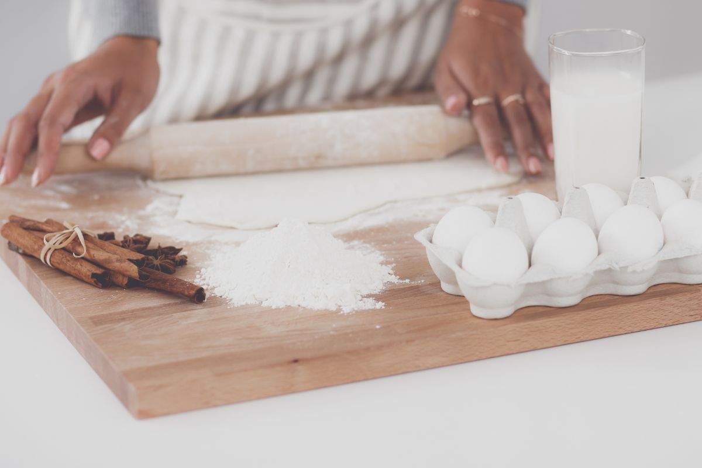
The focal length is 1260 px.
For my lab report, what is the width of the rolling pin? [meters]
0.047

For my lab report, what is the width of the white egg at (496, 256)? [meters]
0.040

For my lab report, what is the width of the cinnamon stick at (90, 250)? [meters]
0.014

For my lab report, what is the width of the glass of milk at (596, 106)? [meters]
0.068

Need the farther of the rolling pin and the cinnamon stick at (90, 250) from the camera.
rolling pin

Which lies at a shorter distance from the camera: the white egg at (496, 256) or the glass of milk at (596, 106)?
white egg

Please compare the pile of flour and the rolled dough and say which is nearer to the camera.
pile of flour

